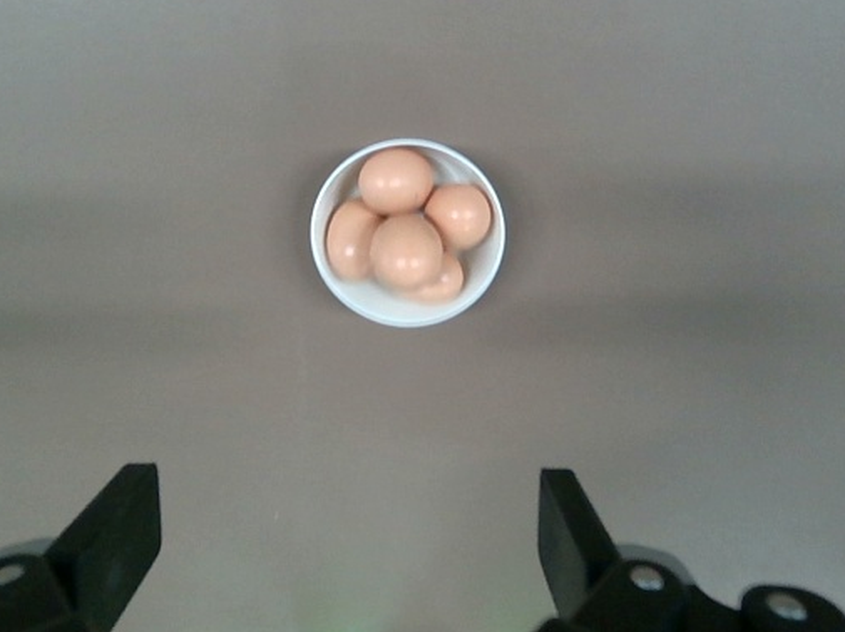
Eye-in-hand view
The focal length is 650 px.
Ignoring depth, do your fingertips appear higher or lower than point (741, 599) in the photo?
Higher.
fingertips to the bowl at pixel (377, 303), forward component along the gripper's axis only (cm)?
25.6 cm.
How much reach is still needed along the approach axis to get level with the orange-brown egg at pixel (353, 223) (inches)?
9.5 in.
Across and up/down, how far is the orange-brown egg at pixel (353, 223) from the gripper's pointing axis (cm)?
Left by 1.4 cm, up by 4.7 cm.
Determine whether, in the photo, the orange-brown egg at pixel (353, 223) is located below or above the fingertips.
Above.
